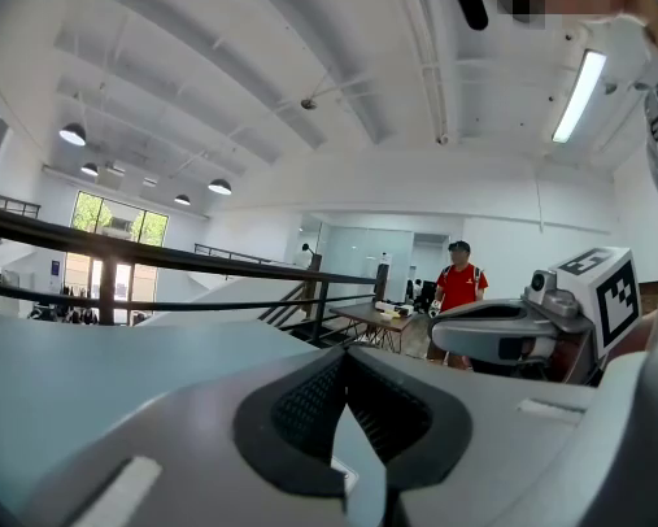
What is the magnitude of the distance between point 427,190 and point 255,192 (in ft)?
14.373

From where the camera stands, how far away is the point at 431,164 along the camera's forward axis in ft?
8.993

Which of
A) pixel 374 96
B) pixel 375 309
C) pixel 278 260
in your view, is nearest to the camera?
pixel 375 309

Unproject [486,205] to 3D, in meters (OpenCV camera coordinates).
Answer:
(2.260, -0.812, 2.258)

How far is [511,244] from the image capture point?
82.64 inches

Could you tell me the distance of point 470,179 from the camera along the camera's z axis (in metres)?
2.390

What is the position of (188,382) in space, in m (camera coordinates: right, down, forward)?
(-0.330, 0.282, 0.375)

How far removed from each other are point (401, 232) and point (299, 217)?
2.616m

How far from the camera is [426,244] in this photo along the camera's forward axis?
4.995m

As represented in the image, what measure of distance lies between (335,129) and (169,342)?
13.338 ft

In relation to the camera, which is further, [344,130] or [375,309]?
[344,130]

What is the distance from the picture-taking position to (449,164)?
2.579 m

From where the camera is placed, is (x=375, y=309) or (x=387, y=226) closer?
(x=375, y=309)

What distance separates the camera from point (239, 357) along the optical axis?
1.827 feet

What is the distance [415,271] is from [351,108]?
4286mm

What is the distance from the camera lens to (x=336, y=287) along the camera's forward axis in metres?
4.737

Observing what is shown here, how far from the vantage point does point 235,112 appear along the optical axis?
3182 millimetres

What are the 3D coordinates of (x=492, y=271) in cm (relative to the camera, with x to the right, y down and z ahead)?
(229.1, 15.2, 224.5)

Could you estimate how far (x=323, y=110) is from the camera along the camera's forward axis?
287.7 cm

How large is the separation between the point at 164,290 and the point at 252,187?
4.321m

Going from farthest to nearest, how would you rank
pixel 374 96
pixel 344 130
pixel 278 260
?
pixel 278 260 > pixel 344 130 > pixel 374 96

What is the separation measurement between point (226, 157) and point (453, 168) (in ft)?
18.175

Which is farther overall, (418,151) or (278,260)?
(278,260)
